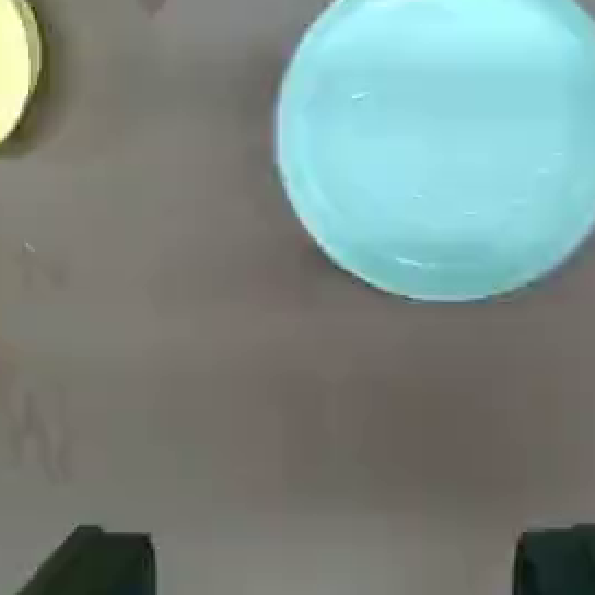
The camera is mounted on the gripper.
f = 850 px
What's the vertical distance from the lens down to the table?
461 millimetres
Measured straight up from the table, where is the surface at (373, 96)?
0 millimetres
